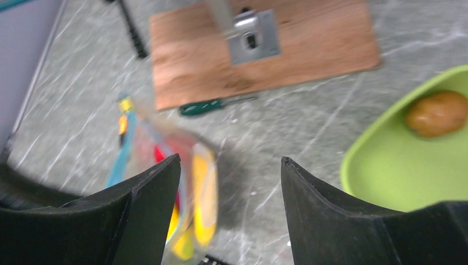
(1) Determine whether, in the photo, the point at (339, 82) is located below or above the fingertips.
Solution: In the photo, the point at (339, 82) is above the fingertips.
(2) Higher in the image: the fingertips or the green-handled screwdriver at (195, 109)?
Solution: The green-handled screwdriver at (195, 109) is higher in the image.
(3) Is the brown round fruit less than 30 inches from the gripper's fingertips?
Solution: Yes
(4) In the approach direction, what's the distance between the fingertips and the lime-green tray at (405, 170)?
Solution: 5 inches ahead.
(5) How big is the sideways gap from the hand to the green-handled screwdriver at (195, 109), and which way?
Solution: Probably 3 inches left.
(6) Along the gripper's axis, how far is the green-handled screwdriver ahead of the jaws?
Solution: Something like 10 inches.
